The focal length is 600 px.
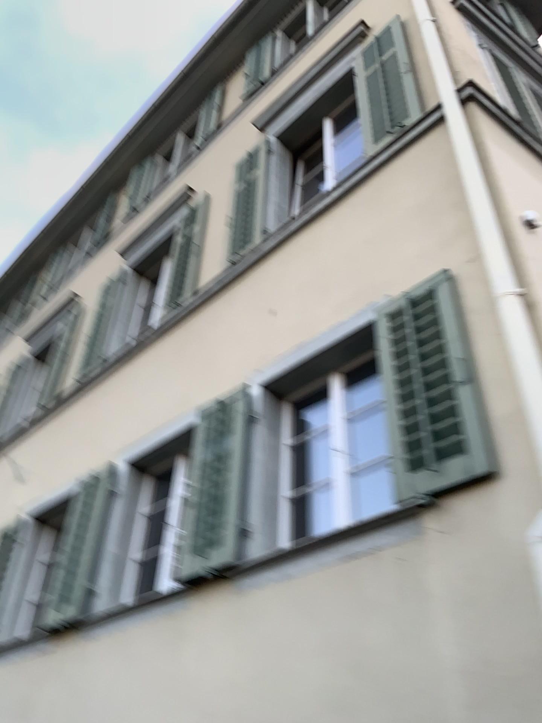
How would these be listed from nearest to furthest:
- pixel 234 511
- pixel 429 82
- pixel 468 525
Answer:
pixel 468 525 < pixel 234 511 < pixel 429 82

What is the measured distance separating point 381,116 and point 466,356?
8.74 feet

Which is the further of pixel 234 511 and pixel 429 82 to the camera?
pixel 429 82

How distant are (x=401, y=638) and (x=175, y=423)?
2.66m

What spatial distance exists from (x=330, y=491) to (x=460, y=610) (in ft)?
4.00

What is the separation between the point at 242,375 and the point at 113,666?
6.62ft

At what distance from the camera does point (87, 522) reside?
184 inches

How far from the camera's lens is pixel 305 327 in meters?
4.00

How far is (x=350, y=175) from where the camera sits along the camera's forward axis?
453cm

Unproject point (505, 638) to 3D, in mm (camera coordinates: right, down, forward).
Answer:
(811, 978, 2076)

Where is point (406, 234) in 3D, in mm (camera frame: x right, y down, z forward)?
(829, -727, 3654)

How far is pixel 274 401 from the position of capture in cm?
397

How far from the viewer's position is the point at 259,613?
3.02m

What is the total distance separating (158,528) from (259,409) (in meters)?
1.38

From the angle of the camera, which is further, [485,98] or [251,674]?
[485,98]

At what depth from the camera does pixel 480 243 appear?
116 inches

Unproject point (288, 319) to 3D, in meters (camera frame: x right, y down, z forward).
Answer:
(0.13, -0.25, 4.21)

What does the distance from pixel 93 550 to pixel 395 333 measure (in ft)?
9.32

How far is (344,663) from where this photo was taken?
2.51 metres

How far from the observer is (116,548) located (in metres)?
4.46

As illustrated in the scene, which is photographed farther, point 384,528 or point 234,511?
point 234,511

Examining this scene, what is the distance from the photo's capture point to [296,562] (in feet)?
9.78

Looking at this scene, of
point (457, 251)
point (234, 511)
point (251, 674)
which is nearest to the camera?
point (251, 674)
